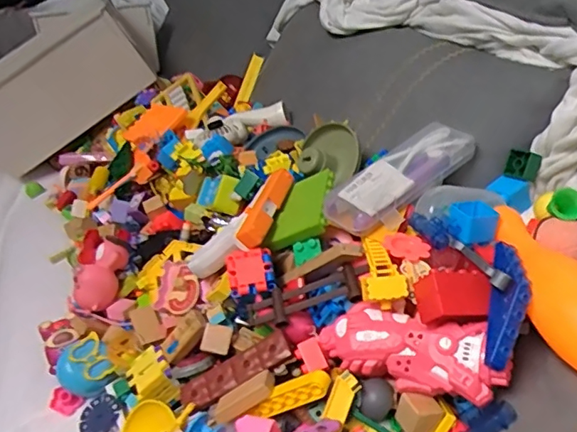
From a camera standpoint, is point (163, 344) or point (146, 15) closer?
point (163, 344)

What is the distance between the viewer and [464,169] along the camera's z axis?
2.054 feet

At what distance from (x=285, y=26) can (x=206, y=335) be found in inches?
28.43

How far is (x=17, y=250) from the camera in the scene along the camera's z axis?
3.353 ft

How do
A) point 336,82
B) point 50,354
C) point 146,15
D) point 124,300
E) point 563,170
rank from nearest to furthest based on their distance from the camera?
point 563,170
point 50,354
point 124,300
point 336,82
point 146,15

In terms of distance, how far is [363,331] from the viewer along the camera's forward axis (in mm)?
497

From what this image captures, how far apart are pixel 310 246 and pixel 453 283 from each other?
0.173 metres

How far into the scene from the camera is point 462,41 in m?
0.715

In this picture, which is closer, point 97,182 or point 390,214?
point 390,214

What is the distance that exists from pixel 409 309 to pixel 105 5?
34.73 inches

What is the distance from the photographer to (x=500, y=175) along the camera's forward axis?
61.1 centimetres

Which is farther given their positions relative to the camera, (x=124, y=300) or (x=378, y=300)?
(x=124, y=300)

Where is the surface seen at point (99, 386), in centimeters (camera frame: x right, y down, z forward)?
(-22.9, 20.7, 65.7)

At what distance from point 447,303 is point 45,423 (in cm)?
49.9

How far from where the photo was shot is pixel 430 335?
18.52 inches

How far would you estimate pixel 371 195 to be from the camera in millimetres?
557

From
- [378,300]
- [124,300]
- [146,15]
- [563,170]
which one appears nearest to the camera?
[378,300]

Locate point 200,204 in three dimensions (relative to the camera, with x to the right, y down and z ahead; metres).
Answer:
(-0.129, -0.017, 0.789)

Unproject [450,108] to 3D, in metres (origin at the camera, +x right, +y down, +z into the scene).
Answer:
(0.199, -0.132, 0.651)

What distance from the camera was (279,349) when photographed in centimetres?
53.4

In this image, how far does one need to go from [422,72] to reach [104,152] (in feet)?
2.394

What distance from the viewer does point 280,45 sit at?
3.561ft

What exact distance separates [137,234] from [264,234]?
321mm
